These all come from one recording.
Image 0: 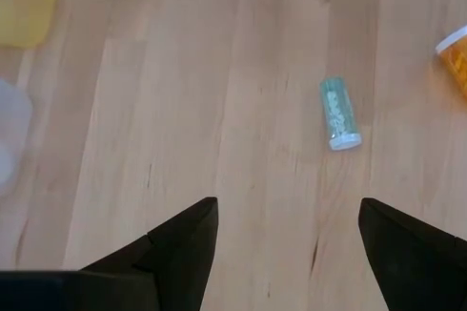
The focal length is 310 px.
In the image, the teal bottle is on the right.
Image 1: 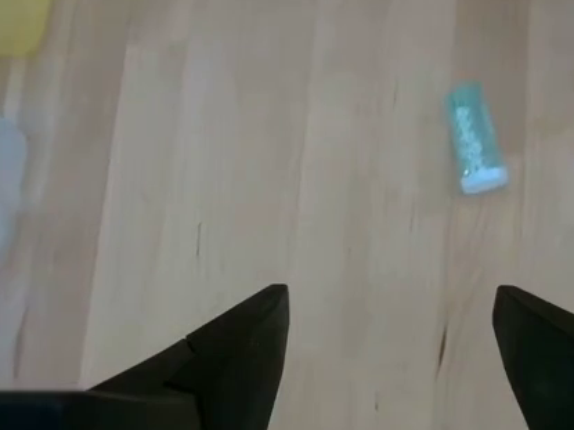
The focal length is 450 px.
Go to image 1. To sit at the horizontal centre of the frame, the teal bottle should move left.
